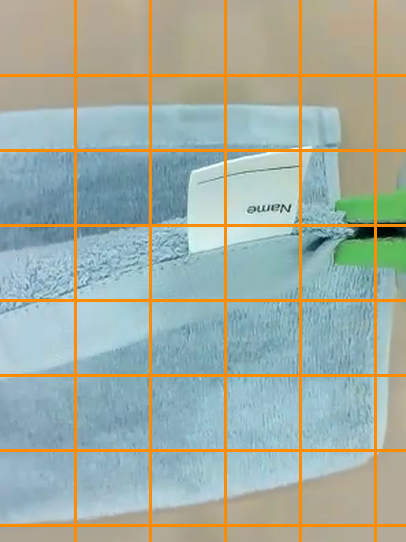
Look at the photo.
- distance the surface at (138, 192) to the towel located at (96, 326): 6 cm.
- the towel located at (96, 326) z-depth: 18 cm.
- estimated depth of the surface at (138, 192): 20 cm.
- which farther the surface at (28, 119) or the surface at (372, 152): The surface at (372, 152).
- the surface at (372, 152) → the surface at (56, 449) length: 20 cm.
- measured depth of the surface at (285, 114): 21 cm.
